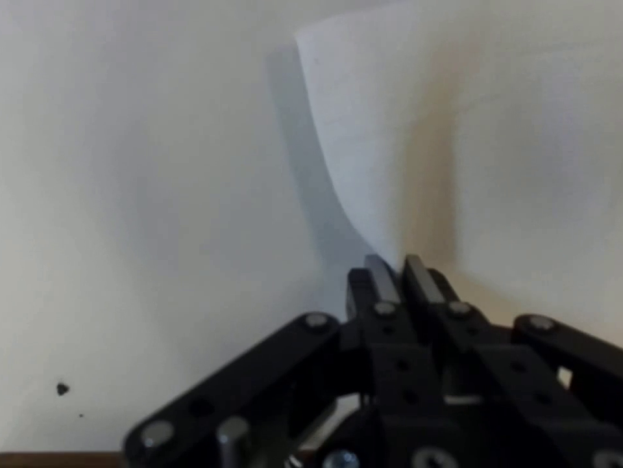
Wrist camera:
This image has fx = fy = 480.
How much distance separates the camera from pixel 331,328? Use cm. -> It's about 11.8 centimeters away.
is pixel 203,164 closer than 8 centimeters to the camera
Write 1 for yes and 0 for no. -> 0
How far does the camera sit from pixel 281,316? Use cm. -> About 18.7 centimeters.
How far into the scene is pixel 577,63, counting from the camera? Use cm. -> The depth is 15.9 centimeters.
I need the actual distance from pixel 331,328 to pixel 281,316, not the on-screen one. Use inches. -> Best guess: 2.8 inches.
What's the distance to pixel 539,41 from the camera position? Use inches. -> Estimated at 6.2 inches.
